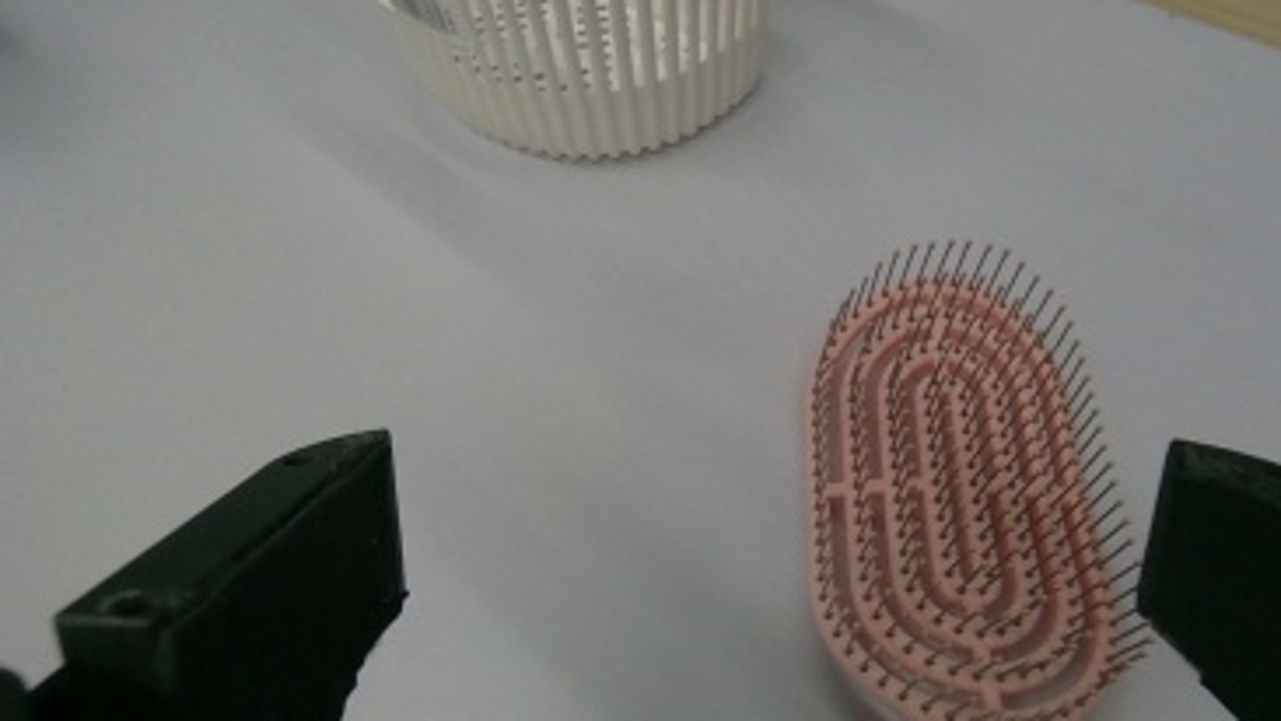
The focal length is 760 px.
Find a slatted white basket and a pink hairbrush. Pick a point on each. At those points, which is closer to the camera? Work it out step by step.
Slatted white basket: at (586, 68), depth: about 23.4 cm
Pink hairbrush: at (978, 624), depth: about 16.9 cm
Compare the depths: 16.9 < 23.4
Closer to the camera: pink hairbrush
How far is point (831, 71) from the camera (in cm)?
29.1
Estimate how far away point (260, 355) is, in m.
0.236
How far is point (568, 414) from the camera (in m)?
0.218
